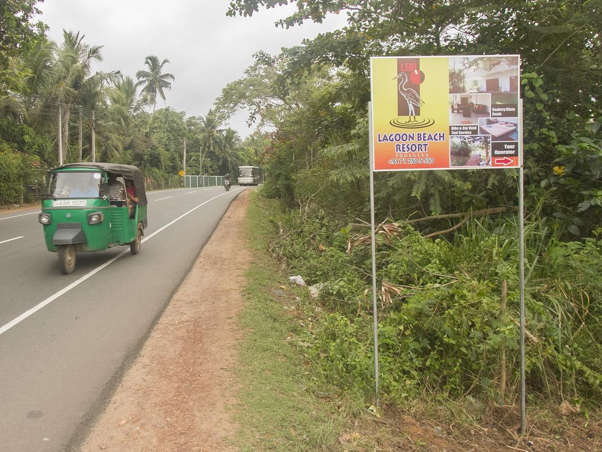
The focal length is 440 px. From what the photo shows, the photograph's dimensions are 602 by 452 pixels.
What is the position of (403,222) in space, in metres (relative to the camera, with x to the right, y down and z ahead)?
(1.60, -0.06, 6.82)

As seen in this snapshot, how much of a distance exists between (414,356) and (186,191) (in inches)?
1451

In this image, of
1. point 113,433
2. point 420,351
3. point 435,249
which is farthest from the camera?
point 435,249

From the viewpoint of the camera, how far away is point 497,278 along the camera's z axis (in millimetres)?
5089

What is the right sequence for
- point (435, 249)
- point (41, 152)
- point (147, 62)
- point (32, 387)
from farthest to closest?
point (147, 62) → point (41, 152) → point (435, 249) → point (32, 387)

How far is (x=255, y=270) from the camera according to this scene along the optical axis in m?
8.59

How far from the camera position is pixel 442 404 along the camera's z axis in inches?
171

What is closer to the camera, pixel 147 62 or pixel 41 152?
pixel 41 152

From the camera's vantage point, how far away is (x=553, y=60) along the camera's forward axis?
7091 millimetres

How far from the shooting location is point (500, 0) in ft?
22.4

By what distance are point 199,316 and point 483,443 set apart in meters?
3.77

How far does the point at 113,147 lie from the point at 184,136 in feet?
88.3

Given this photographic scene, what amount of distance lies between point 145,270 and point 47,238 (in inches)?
72.0

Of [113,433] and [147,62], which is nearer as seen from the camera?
[113,433]

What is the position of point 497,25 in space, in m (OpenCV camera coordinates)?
(3.30, -3.37, 7.33)

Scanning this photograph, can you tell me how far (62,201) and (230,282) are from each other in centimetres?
361

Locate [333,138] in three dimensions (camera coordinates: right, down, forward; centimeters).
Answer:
(78, -209, 1042)

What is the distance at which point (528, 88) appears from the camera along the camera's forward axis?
598 centimetres

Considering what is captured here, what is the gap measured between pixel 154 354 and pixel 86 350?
80 cm

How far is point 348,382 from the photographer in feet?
14.3

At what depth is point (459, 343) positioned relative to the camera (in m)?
4.62

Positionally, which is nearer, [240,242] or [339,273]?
[339,273]

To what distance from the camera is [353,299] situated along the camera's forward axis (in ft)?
20.7
